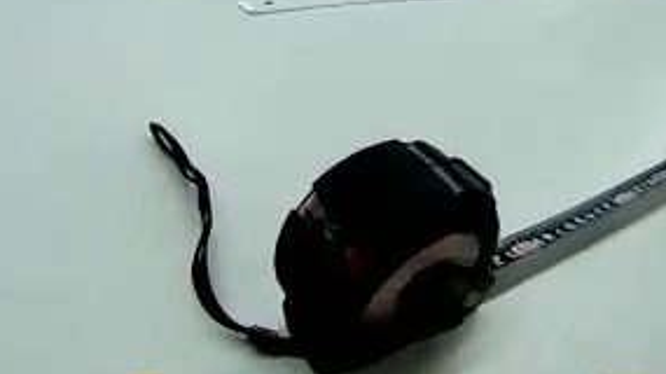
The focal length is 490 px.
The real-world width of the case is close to 8.4 centimeters.
